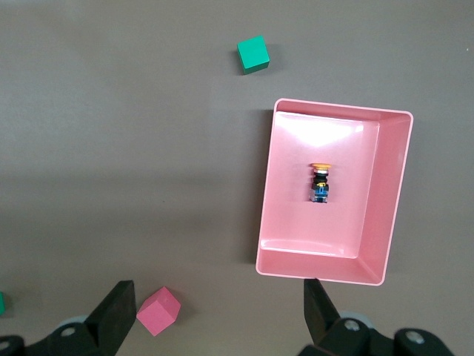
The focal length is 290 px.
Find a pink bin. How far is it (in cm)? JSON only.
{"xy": [336, 241], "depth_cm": 62.5}
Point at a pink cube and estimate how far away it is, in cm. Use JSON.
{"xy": [158, 311], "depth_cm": 59.0}
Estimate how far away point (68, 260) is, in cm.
64.8
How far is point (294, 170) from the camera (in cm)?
60.6
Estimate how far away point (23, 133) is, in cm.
60.8
